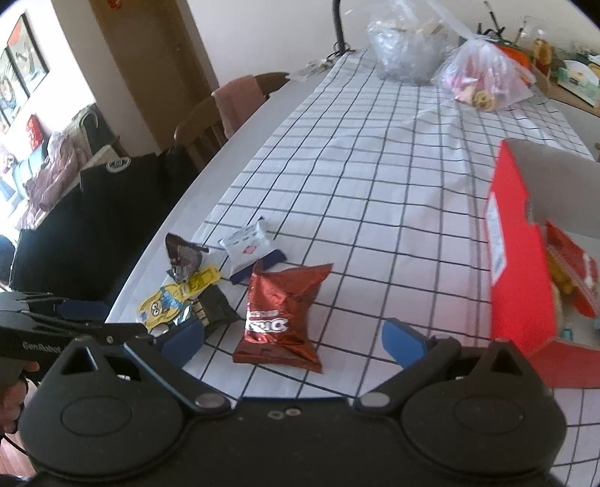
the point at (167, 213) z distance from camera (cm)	67.8
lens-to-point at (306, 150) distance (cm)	44.3
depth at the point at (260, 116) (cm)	59.0
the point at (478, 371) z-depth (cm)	6.0
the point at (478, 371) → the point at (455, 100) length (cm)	63.1
